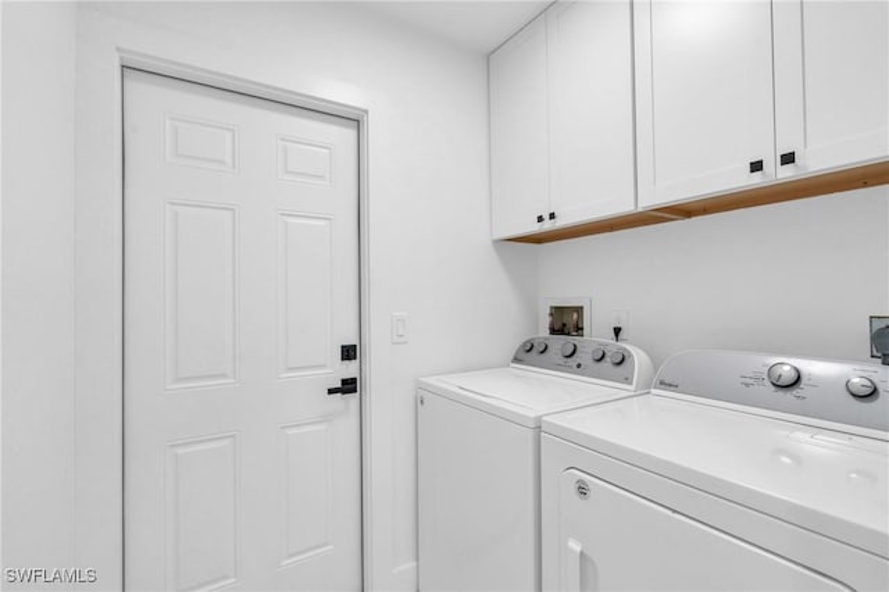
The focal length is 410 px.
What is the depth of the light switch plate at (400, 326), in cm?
174.3
